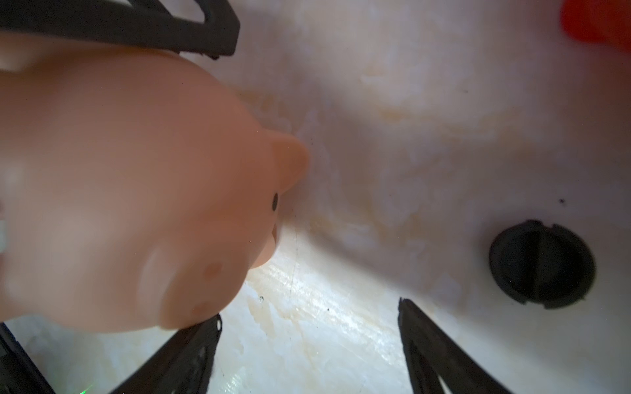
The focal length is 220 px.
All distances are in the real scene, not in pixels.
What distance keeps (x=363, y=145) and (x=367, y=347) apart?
0.109 m

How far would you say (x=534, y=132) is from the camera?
4.00 inches

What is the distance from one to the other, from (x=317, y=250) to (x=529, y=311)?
0.105 meters

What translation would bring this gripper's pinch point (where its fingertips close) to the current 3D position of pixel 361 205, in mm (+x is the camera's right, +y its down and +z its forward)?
(30, -42, 33)

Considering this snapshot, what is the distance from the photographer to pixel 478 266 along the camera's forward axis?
0.109m

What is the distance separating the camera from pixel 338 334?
133 mm

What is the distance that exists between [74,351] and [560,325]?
15.21 inches

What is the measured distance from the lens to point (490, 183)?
107 millimetres

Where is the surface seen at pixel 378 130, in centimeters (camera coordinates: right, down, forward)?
(4.0, -3.1, 12.4)

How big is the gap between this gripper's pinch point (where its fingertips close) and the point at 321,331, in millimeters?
53

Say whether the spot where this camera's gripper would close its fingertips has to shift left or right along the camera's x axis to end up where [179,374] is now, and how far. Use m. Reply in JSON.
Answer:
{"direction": "left", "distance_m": 0.040}

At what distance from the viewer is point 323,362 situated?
0.137 meters

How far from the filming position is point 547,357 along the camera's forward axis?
10.1cm

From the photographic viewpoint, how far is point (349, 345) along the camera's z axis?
131mm

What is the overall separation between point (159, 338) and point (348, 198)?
19.3 cm

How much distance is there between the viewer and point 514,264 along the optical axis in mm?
100

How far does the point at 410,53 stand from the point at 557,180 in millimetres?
88

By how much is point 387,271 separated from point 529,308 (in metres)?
0.063

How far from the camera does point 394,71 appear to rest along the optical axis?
4.78 inches

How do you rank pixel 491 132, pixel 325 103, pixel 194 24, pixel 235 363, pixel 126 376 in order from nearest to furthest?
pixel 194 24 < pixel 491 132 < pixel 325 103 < pixel 235 363 < pixel 126 376

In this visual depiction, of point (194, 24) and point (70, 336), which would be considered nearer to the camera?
point (194, 24)

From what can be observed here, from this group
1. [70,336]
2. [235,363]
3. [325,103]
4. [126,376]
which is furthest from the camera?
[70,336]

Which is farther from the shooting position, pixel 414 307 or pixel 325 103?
pixel 325 103

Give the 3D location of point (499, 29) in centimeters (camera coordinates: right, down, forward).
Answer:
(9.2, -7.2, 10.6)

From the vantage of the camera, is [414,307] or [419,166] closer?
[414,307]

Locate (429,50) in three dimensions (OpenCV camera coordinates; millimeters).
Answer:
(64, -68, 116)

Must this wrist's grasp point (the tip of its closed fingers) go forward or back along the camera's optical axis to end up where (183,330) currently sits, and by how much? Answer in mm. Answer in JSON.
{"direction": "back", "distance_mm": 20}
